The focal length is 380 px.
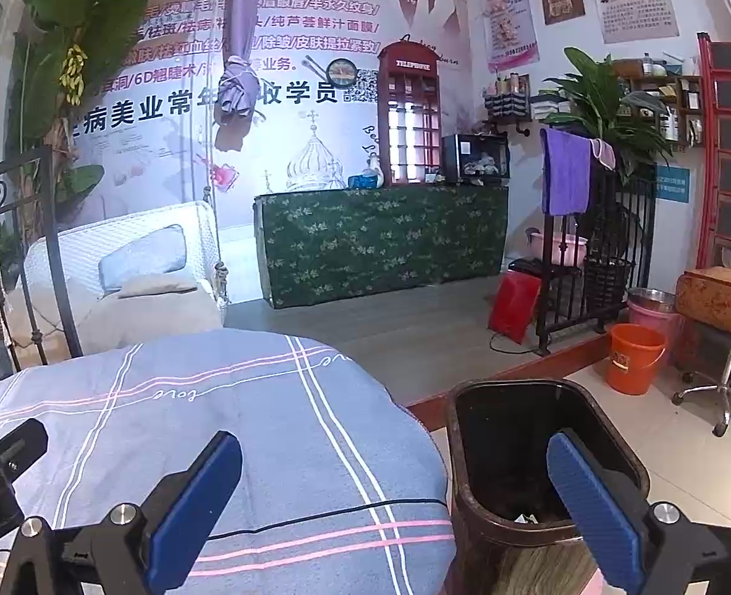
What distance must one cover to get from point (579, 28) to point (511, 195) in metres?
1.490

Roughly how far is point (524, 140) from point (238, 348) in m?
2.765

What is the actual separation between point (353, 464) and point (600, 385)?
1.600 metres

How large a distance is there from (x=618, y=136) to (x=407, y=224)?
1.485 metres

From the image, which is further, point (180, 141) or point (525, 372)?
point (180, 141)

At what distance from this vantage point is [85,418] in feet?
1.319

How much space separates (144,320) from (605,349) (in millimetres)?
2154

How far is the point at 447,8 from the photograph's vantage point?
268.8 cm

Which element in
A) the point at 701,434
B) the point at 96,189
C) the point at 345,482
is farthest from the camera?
the point at 96,189

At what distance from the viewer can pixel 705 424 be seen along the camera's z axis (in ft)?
3.363

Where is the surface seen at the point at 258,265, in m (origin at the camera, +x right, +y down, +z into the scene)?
(-0.758, -0.236, 2.629)

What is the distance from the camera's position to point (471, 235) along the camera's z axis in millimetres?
2768

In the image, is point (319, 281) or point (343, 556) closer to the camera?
point (343, 556)

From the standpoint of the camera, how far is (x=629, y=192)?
5.890ft

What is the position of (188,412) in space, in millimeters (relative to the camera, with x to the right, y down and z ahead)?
(-220, 135, 418)

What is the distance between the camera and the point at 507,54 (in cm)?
248.7

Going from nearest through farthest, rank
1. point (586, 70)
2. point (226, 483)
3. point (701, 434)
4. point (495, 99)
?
point (226, 483)
point (701, 434)
point (586, 70)
point (495, 99)

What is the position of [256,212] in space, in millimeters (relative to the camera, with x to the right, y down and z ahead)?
(-720, -565, 2409)

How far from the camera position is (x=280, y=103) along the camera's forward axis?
245.7 cm

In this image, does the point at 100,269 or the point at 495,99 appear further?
the point at 495,99

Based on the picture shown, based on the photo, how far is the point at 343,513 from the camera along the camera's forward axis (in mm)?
253

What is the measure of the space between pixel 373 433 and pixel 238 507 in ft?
0.487

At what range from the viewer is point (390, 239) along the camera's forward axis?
8.345ft
